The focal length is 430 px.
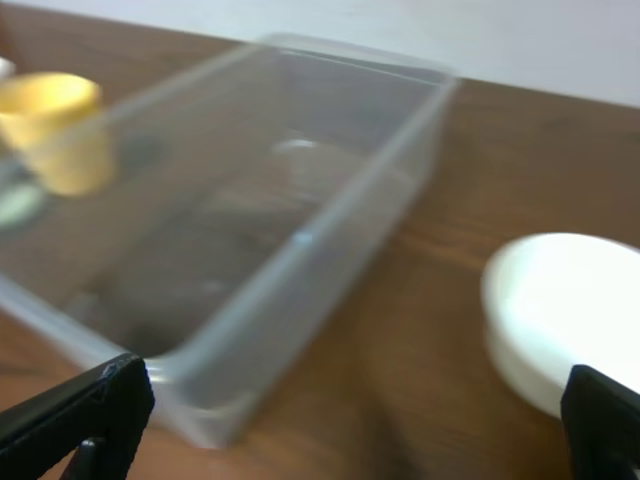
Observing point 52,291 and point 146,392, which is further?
point 52,291

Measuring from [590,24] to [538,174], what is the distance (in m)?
0.197

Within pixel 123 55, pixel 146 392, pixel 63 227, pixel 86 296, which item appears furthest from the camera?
pixel 123 55

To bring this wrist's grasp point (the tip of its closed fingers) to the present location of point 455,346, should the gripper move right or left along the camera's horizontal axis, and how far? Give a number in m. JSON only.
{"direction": "right", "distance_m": 0.078}

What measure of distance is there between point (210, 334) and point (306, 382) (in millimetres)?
104

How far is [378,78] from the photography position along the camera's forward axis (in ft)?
1.207

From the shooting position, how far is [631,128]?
17.57 inches

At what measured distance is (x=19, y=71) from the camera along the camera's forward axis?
61.3cm

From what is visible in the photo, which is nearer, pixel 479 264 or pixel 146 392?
pixel 146 392

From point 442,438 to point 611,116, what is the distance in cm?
43.7

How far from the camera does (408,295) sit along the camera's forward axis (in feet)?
0.972

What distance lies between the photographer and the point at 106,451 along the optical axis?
0.285 feet

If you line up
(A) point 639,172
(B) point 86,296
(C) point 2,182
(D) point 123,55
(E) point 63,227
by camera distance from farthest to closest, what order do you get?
(D) point 123,55 → (A) point 639,172 → (B) point 86,296 → (E) point 63,227 → (C) point 2,182

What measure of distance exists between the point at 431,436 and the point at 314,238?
0.403 ft

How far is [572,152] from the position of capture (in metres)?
0.416

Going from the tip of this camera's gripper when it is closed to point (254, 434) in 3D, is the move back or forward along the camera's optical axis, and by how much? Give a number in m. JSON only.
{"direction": "forward", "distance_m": 0.138}

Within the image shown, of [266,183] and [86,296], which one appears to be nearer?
[86,296]

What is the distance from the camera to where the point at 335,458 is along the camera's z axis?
0.222 meters

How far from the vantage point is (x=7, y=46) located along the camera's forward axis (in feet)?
2.246

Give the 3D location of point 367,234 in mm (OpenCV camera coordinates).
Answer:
(36, -5, 327)

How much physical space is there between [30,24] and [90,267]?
669mm

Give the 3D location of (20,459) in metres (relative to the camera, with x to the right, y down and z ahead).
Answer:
(-0.044, 0.032, 0.067)

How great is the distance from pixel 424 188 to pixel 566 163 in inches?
5.89

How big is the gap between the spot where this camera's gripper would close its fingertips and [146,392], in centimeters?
4.6

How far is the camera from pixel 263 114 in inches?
15.95

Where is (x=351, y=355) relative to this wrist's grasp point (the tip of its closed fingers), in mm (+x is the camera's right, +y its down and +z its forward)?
(13, 36, 170)

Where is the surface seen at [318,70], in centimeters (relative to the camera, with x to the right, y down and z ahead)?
(-0.1, -15.5, 39.4)
